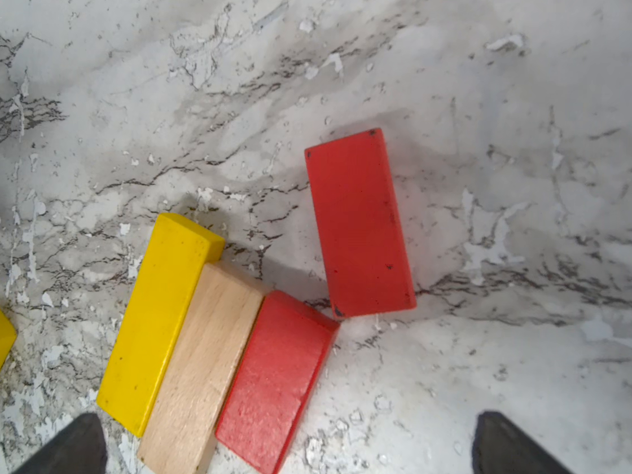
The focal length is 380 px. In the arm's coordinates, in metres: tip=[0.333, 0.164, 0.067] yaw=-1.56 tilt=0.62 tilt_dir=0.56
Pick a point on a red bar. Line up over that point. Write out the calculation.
Red bar: at (276, 385)
Spot straight below the gripper: (335, 365)
Error right in the picture ≈ -0.020 m
Error up in the picture ≈ -0.007 m
Picture right, in the arm's axes = (cos(yaw), sin(yaw)) = (cos(-1.56), sin(-1.56)) = (0.011, -1.000)
Picture up, in the arm's axes = (-sin(yaw), cos(yaw)) = (1.000, 0.011)
Move = error right * picture right + error up * picture up = -0.020 * (0.011, -1.000) + (-0.007) * (1.000, 0.011) = (-0.007, 0.020) m
Target = tip + move = (0.333, 0.164) + (-0.007, 0.020) = (0.326, 0.184) m
Length of the move = sqrt((-0.007)^2 + 0.020^2) = 0.021 m
Lined up before the move (within 0.02 m)? 0.021 >= 0.02, so no
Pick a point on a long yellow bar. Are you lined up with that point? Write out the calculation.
Long yellow bar: at (156, 320)
Spot straight below the gripper: (335, 365)
Error right in the picture ≈ -0.077 m
Error up in the picture ≈ 0.013 m
Picture right, in the arm's axes = (cos(yaw), sin(yaw)) = (cos(-1.56), sin(-1.56)) = (0.011, -1.000)
Picture up, in the arm's axes = (-sin(yaw), cos(yaw)) = (1.000, 0.011)
Move = error right * picture right + error up * picture up = -0.077 * (0.011, -1.000) + 0.013 * (1.000, 0.011) = (0.012, 0.077) m
Target = tip + move = (0.333, 0.164) + (0.012, 0.077) = (0.345, 0.241) m
Length of the move = sqrt(0.012^2 + 0.077^2) = 0.078 m
Lined up (within 0.02 m)? 0.078 >= 0.02, so no
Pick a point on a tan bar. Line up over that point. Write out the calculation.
Tan bar: at (202, 373)
Spot straight below the gripper: (335, 365)
Error right in the picture ≈ -0.053 m
Error up in the picture ≈ -0.005 m
Picture right, in the arm's axes = (cos(yaw), sin(yaw)) = (cos(-1.56), sin(-1.56)) = (0.011, -1.000)
Picture up, in the arm's axes = (-sin(yaw), cos(yaw)) = (1.000, 0.011)
Move = error right * picture right + error up * picture up = -0.053 * (0.011, -1.000) + (-0.005) * (1.000, 0.011) = (-0.006, 0.053) m
Target = tip + move = (0.333, 0.164) + (-0.006, 0.053) = (0.327, 0.217) m
Length of the move = sqrt((-0.006)^2 + 0.053^2) = 0.053 m
Lined up before the move (within 0.02 m)? 0.053 >= 0.02, so no
